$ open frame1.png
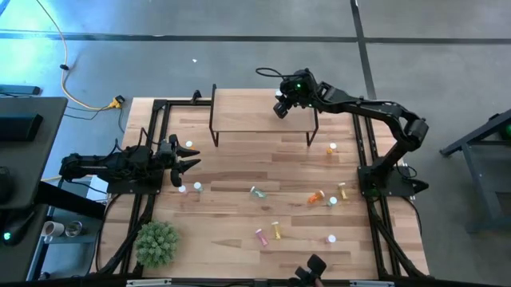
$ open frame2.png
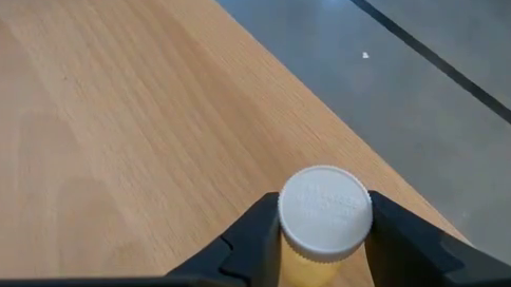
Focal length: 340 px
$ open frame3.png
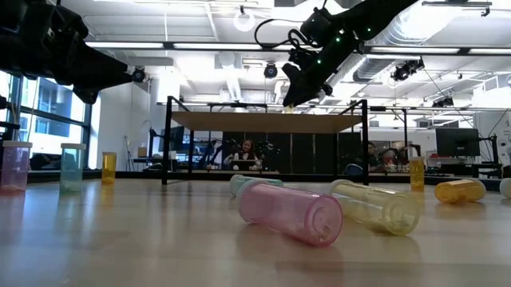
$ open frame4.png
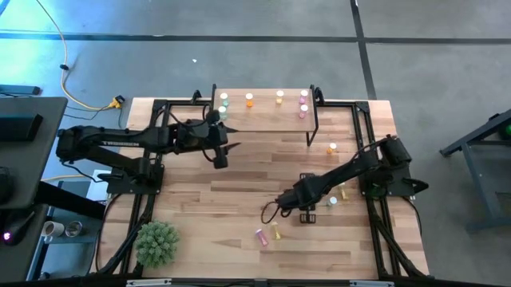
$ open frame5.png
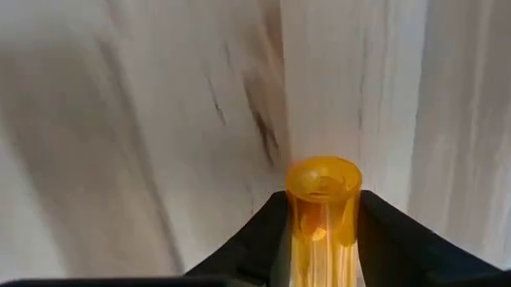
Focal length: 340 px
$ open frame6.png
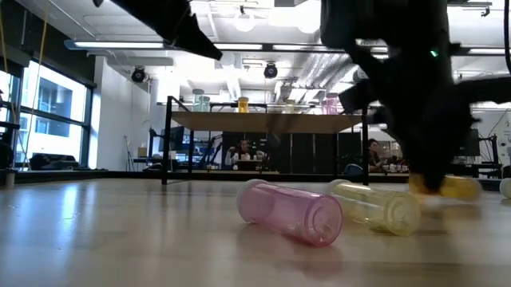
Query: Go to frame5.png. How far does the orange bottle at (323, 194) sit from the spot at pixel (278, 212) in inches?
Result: 0.5
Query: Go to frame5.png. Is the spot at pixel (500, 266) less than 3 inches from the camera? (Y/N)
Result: N
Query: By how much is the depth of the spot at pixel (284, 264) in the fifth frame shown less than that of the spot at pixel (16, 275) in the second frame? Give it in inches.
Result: 2.5
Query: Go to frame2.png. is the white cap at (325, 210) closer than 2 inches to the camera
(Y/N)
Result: N
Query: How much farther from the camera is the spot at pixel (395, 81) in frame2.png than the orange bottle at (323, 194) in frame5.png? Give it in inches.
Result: 57.5
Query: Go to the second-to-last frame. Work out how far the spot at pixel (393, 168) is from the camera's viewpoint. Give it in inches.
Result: 4.8
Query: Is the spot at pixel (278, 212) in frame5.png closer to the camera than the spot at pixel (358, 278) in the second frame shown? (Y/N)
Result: Y
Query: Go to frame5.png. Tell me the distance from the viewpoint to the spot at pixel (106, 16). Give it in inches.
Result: 4.0
